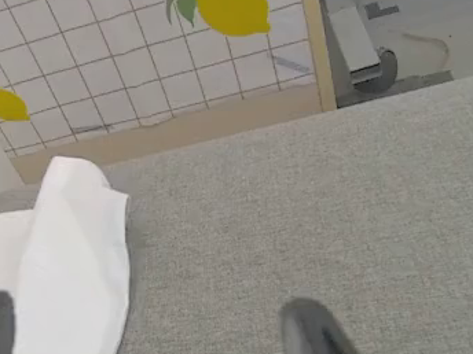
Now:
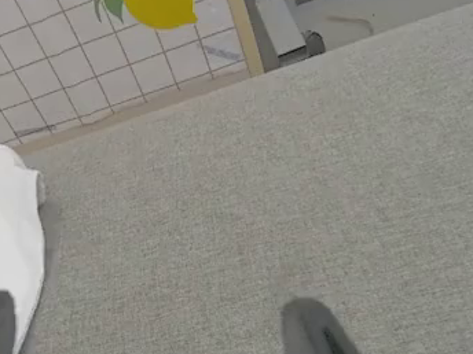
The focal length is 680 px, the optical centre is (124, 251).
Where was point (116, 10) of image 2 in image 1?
[188, 13]
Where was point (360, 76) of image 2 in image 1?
out of view
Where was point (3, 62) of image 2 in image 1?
[67, 57]
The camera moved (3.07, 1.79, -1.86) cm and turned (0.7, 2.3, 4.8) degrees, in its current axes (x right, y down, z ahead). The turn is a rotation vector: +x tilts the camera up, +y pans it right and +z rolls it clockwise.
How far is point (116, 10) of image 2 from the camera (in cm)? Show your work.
Same point in image 1: (188, 13)
Lens distortion: small
With the camera's turn undone = (188, 13) rotated by (-0.7, -2.3, -4.8) degrees = (141, 19)
Shift in x = 141 - 116 = 25 px
Pixels from centre = 141 - 124 = 17 px
Depth = (focal length · move right - pixels from centre · move ahead) / shift = (680 · 3.07 - 17 · (-1.86)) / 25 = (2087.6 - (-31.62)) / 25 = 2119.22 / 25 = 84.8 cm
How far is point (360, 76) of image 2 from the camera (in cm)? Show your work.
Same point in image 1: out of view, so can't triangulate
Depth ≈ 36.0 cm
